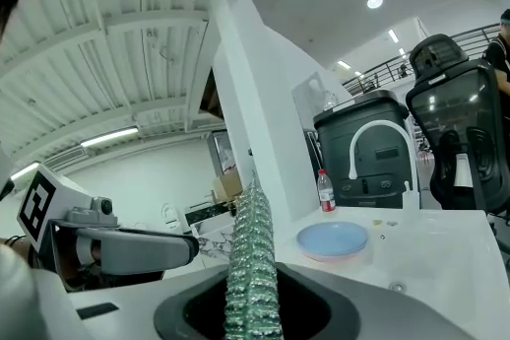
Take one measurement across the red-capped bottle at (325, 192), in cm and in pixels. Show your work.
Actual size: about 19.7 cm
Edge pixels: (321, 168), (329, 211)
Apparent size = sqrt((329 - 321)^2 + (211 - 168)^2) = 44 px
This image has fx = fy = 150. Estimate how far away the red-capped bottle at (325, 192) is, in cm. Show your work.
Distance from the camera = focal length * actual size / apparent size = 150 * 19.7 / 44 = 67.2 cm
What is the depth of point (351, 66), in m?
4.112
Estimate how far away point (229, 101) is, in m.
1.542
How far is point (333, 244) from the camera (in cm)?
47.2
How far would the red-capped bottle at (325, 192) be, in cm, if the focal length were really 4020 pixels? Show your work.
Distance from the camera = focal length * actual size / apparent size = 4020 * 19.7 / 44 = 1799.9 cm
